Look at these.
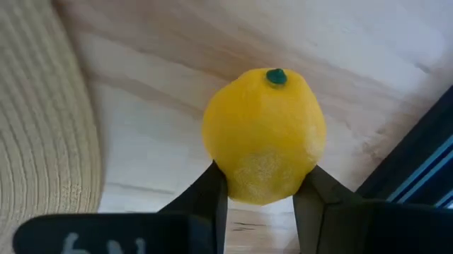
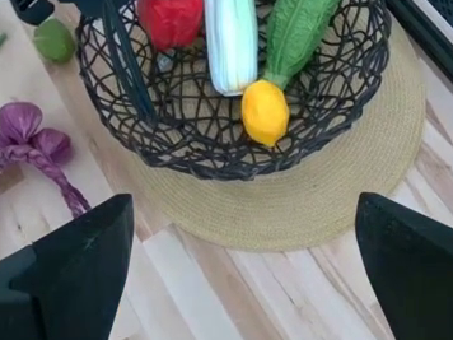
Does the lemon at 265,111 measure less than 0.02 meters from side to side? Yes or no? No
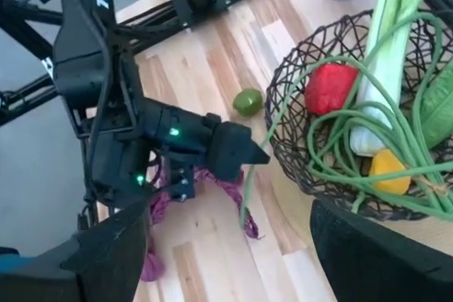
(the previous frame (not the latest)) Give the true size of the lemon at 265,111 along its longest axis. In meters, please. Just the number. 0.072
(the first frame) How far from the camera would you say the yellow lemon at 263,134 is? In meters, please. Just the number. 0.077
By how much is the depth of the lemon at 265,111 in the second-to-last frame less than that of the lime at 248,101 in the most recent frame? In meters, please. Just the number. 0.116
